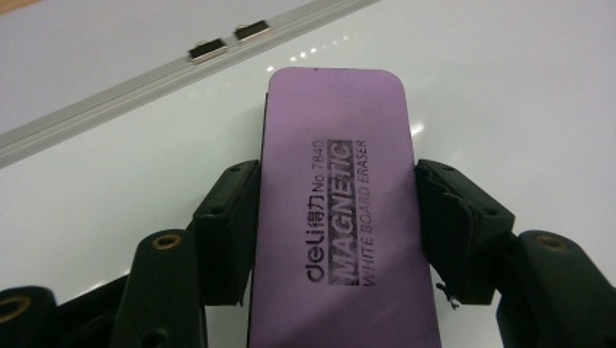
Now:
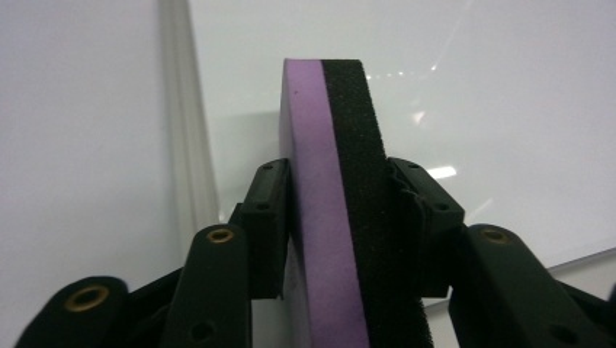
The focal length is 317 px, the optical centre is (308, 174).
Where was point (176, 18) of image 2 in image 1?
out of view
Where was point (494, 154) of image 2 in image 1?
out of view
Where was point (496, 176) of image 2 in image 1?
out of view
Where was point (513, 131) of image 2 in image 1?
out of view
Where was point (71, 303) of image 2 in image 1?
on the gripper
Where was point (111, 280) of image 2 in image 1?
on the gripper
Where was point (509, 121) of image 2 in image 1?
out of view
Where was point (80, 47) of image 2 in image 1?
out of view
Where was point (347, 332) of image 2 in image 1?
moved
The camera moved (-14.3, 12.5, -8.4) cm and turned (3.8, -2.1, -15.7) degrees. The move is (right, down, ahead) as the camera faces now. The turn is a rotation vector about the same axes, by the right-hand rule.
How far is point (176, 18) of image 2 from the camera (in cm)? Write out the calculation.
Same point in image 1: out of view, so can't triangulate
Depth ≈ 19.7 cm
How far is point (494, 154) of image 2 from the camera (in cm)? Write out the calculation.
Same point in image 1: out of view, so can't triangulate
Depth ≈ 16.2 cm
